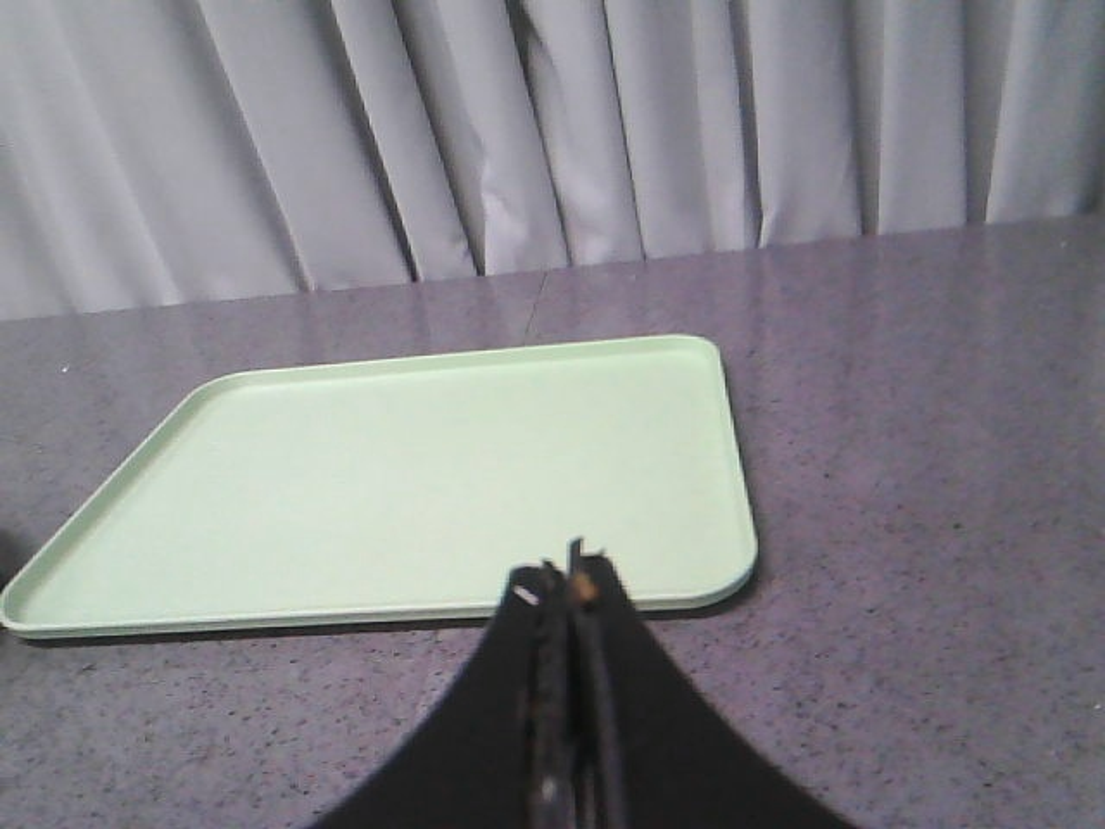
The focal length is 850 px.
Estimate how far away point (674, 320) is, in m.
0.65
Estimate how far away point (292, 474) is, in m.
0.51
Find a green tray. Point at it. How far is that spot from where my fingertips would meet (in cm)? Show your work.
Where the fingertips would meet: pixel (568, 628), depth ≈ 11.7 cm
Green tray: pixel (377, 491), depth ≈ 48.3 cm
Forward = object depth − fingertip depth = 48.3 − 11.7 = 36.6 cm
Right of the fingertips ≈ -9.9 cm
Down from the fingertips ≈ 2.3 cm
Total distance = √(forward² + right² + down²) = √(36.6² + (-9.9)² + 2.3²) = 38.0 cm
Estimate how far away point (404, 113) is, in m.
0.74
